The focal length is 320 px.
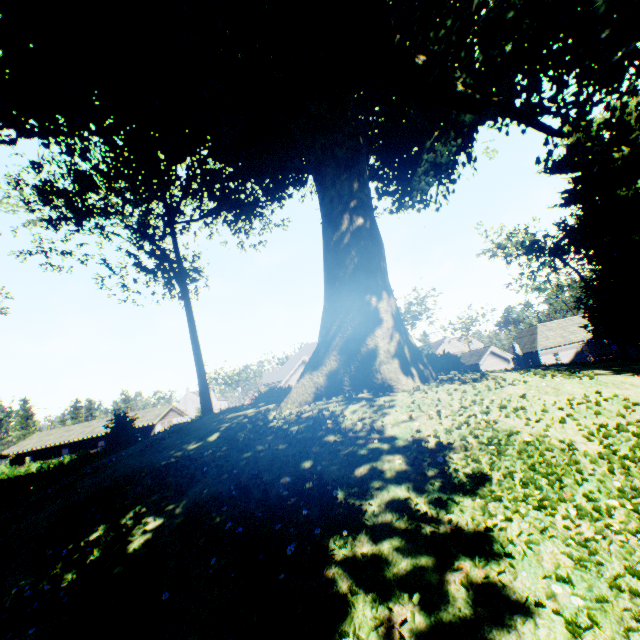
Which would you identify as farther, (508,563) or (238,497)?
(238,497)

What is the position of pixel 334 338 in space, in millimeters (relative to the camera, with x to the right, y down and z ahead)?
(407, 519, 8984)

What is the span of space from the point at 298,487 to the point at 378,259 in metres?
6.48

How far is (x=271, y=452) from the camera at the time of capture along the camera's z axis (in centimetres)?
659

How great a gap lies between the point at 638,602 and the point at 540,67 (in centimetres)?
1386

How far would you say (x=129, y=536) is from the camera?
5.72 meters

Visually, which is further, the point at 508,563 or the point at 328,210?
the point at 328,210

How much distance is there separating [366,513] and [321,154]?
973 centimetres

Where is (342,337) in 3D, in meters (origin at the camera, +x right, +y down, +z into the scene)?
(0.63, 0.49, 8.90)

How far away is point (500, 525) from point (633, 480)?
1688 millimetres

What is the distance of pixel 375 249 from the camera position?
9383mm

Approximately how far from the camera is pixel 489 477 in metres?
4.33

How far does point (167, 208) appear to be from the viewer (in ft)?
63.9

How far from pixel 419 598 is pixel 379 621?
48 cm

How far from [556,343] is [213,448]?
61.0 meters

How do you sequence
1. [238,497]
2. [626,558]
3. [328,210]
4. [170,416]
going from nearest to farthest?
[626,558] → [238,497] → [328,210] → [170,416]

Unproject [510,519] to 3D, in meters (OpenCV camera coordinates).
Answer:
(2.17, 2.27, 3.64)

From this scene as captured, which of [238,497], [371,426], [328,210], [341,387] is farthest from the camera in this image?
[328,210]

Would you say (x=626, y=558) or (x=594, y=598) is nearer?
(x=594, y=598)

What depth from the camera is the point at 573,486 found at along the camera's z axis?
12.0ft

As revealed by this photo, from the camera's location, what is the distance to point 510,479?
13.6 ft

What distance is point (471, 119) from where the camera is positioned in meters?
13.5

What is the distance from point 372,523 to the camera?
4129mm
